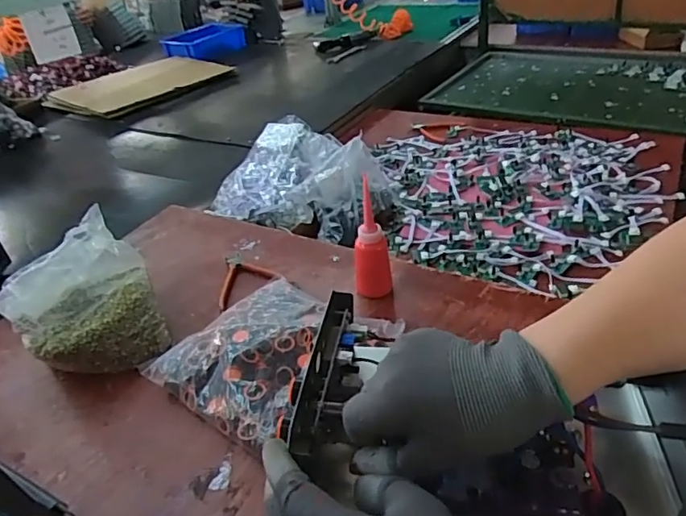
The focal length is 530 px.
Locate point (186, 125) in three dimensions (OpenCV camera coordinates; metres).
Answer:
(-0.422, -0.357, 1.418)

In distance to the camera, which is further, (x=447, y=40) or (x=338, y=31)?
(x=338, y=31)

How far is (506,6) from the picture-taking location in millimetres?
1731

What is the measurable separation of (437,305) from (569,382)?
15.13 inches

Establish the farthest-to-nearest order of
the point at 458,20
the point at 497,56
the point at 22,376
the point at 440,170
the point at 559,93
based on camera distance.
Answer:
the point at 458,20
the point at 497,56
the point at 559,93
the point at 440,170
the point at 22,376

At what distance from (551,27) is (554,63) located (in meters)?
0.214

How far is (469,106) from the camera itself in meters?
1.495

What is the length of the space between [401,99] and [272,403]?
1.206 meters

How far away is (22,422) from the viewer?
590 mm

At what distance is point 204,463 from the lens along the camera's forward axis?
0.524 meters

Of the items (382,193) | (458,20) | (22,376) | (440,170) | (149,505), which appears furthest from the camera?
(458,20)

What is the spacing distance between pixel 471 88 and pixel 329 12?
0.975 meters

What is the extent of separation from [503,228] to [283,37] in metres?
1.539

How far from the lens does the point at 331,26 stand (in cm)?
220.0

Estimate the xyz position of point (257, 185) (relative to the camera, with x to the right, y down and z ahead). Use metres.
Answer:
(-0.164, -0.139, 1.003)

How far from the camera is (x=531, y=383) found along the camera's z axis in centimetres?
29.0

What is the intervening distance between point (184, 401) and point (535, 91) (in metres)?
1.380

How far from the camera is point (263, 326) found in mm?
598

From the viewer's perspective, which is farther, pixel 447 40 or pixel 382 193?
pixel 447 40

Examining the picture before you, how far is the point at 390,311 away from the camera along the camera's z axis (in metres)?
0.670

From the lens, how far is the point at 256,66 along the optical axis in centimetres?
178.9

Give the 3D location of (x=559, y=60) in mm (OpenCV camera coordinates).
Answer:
(712, -646, 1726)

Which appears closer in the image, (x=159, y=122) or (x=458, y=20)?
(x=159, y=122)
